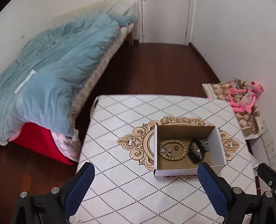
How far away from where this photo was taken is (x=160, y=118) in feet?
1.44

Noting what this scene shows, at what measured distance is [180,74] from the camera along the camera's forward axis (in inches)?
55.72

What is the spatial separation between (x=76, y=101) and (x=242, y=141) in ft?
2.30

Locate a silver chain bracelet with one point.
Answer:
(205, 144)

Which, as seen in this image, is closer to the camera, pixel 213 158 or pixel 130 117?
pixel 213 158

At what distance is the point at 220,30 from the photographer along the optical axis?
3.291 feet

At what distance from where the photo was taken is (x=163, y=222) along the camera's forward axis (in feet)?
0.73

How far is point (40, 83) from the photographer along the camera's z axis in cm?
38.0

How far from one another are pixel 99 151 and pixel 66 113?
0.615 ft

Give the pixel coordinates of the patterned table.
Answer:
[136, 204]

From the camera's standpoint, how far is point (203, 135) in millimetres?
351

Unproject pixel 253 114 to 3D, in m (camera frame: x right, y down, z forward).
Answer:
(0.813, -0.008, 0.643)

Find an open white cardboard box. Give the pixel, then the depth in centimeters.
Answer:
(220, 149), 27.9 centimeters

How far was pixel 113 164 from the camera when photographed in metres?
0.34

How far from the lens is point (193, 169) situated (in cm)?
25.2

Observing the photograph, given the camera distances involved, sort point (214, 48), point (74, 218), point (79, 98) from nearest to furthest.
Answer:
point (74, 218)
point (79, 98)
point (214, 48)

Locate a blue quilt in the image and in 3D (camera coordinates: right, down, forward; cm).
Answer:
[49, 71], at (-36.3, -17.7, 42.1)

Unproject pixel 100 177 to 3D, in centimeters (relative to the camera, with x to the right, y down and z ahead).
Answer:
(-10.5, 17.7, 31.2)

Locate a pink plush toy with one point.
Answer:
[245, 97]

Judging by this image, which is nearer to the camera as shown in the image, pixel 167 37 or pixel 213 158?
pixel 213 158

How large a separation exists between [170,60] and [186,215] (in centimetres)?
177.6

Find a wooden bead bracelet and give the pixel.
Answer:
(184,152)

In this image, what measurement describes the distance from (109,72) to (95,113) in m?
1.16
